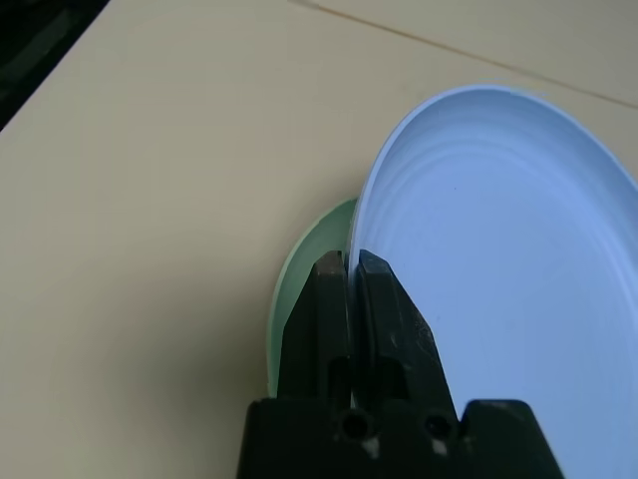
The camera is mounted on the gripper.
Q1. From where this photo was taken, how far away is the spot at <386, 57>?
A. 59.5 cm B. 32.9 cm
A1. B

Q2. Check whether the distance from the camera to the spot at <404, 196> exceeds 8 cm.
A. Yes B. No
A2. A

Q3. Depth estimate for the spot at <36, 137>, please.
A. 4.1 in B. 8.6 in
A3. B

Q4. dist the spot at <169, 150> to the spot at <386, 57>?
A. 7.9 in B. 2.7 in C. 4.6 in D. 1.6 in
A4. A

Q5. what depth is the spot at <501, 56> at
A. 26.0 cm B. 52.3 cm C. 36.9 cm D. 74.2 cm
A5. C

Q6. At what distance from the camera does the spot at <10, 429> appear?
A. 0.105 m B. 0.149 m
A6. B

